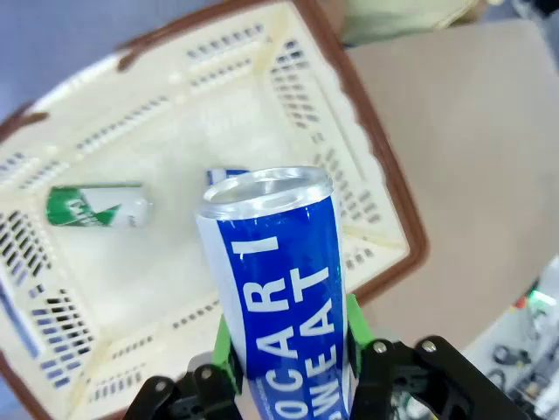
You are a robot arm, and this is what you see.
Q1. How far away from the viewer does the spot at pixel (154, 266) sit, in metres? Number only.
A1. 0.383

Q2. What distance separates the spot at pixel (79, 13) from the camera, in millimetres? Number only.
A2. 549

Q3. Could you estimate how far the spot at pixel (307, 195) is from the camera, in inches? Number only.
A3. 3.9

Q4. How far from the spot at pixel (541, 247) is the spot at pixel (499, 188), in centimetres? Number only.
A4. 29.6

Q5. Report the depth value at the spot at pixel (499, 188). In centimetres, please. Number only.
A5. 55.9

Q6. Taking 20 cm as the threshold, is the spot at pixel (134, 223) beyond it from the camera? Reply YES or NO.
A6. YES

